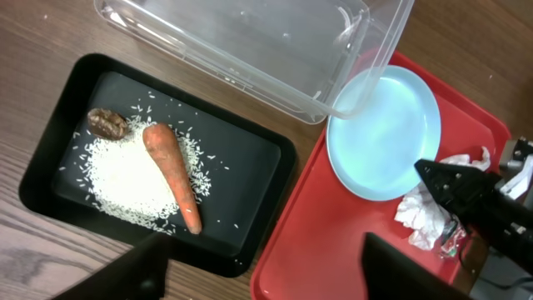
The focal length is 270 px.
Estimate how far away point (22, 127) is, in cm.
31.4
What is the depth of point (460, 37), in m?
0.417
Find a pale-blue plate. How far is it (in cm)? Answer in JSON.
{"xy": [378, 142], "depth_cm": 39.2}
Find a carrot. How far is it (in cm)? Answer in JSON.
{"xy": [160, 140], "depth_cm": 30.3}
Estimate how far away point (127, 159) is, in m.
0.333
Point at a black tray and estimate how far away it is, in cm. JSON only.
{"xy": [106, 84], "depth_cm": 32.6}
